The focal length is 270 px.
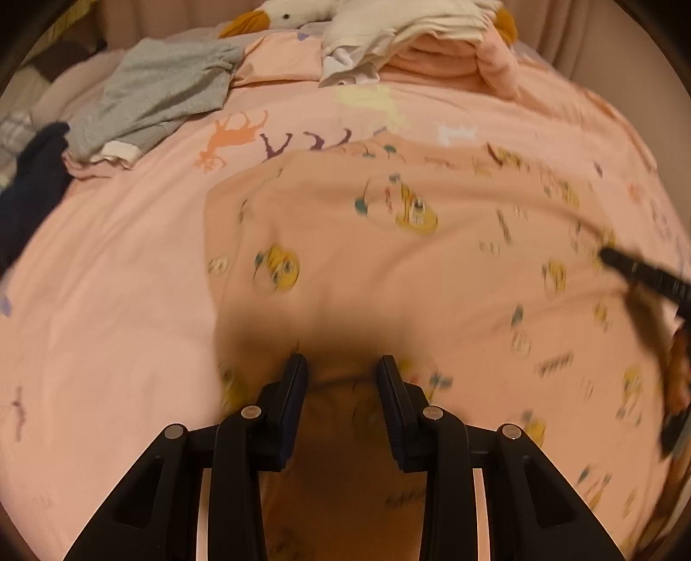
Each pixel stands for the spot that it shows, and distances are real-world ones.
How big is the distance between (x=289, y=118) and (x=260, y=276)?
18.5 centimetres

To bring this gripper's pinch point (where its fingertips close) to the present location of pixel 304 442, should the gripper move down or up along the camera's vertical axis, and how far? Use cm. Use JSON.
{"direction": "down", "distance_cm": 2.6}

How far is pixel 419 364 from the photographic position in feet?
0.373

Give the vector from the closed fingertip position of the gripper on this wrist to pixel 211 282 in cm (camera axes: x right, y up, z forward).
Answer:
(-7.1, 4.2, 0.0)

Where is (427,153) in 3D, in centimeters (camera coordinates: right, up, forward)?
(6.8, 11.8, 18.9)

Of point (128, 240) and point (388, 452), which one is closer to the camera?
point (388, 452)

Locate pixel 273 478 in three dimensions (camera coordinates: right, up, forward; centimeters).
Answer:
(-3.0, -7.7, 9.0)

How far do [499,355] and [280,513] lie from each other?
12.6 centimetres

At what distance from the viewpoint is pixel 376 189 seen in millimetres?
146

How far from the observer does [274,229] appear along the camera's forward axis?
0.421ft

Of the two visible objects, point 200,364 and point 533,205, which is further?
point 533,205

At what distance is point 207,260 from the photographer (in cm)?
13.6

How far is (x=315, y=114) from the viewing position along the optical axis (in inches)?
8.47

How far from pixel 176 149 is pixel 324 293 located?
215 mm

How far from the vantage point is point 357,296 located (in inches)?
5.05

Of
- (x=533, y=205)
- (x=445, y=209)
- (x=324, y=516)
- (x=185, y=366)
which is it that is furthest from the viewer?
(x=533, y=205)

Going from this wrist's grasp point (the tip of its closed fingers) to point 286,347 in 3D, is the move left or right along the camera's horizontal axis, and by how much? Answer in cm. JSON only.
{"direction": "left", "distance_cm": 2.6}

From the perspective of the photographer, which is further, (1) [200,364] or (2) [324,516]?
(1) [200,364]

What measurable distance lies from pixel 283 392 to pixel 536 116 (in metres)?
0.479

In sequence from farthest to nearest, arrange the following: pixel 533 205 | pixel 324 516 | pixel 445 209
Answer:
1. pixel 533 205
2. pixel 445 209
3. pixel 324 516

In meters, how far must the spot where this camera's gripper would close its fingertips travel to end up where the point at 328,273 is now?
0.047

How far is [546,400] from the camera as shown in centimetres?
10.1

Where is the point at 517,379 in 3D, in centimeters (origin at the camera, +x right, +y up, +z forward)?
(8.7, -4.2, 10.9)

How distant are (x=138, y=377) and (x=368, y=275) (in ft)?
0.455

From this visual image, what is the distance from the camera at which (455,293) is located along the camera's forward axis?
131mm

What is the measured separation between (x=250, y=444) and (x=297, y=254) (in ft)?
0.297

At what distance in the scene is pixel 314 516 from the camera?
8.3cm
